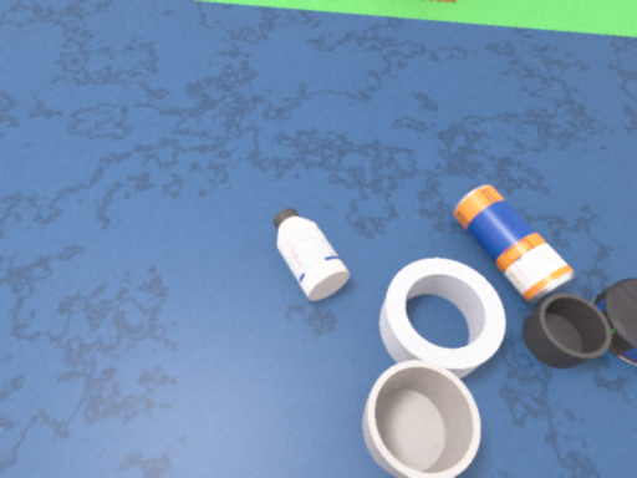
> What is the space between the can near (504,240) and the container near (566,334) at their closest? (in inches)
0.2 in
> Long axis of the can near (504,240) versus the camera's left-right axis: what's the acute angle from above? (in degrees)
63 deg
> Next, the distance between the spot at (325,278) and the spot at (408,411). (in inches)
5.7 in
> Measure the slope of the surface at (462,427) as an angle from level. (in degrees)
89 deg
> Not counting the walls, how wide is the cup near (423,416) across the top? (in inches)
2.9 in
